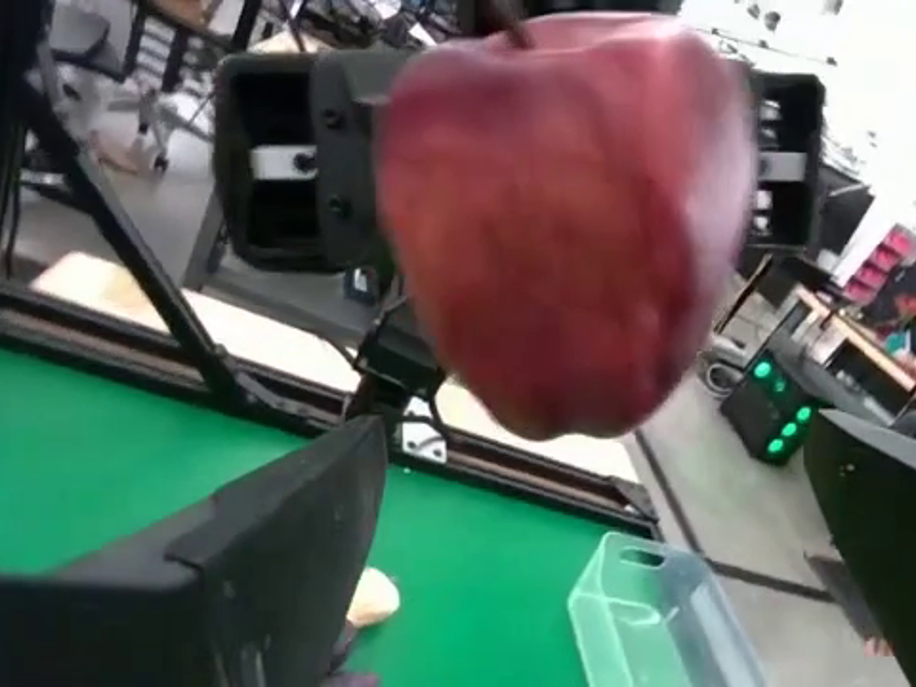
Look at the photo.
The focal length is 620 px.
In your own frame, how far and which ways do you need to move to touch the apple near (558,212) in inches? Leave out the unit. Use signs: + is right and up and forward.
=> -0.2, +1.7, -0.3
